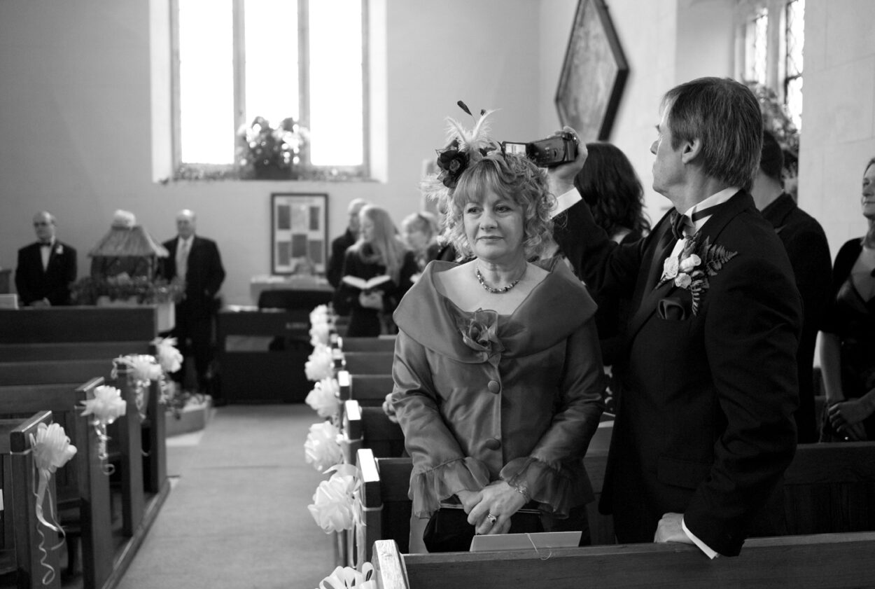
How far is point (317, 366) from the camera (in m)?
4.76
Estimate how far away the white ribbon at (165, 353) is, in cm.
536.0
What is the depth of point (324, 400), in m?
4.02
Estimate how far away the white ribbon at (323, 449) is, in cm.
343.0
